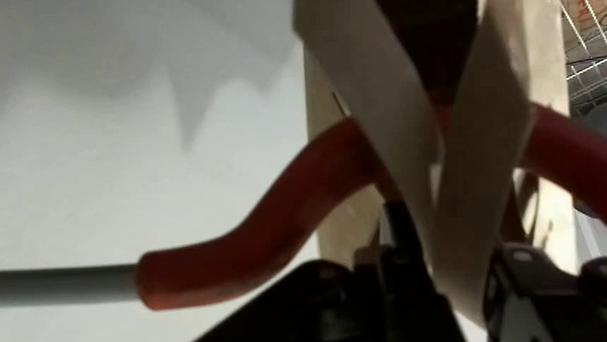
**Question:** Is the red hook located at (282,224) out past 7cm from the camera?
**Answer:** Yes

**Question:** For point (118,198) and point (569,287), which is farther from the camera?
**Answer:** Point (118,198)

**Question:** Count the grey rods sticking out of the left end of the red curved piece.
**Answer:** There is one grey rod.

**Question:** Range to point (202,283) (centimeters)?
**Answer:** 13cm

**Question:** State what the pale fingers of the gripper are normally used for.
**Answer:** They are used for grasping and holding objects.

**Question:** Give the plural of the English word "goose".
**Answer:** The plural of "goose" is "geese".

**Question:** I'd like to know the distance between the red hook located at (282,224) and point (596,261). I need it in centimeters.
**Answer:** 8cm

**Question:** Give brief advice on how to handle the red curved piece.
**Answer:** Hold it firmly so it doesn't twist.

